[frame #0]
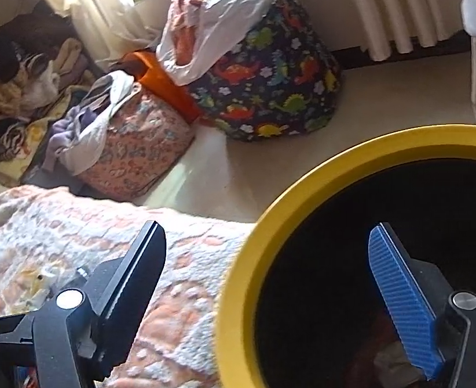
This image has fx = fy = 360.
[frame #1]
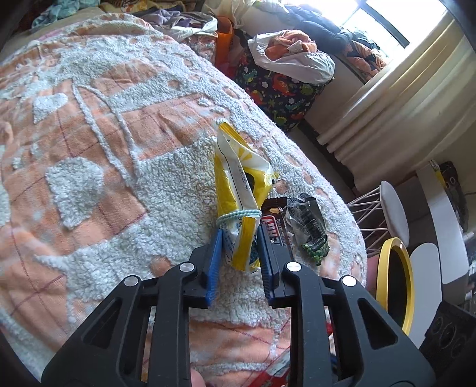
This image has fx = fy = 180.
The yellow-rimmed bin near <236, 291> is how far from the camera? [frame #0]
~0.256 m
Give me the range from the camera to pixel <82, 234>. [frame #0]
~0.456 m
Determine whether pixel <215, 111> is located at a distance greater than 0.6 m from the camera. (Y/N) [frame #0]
Y
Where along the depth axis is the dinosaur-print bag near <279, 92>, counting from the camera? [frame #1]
~0.853 m
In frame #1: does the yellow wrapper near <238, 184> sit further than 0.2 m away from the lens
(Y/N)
N
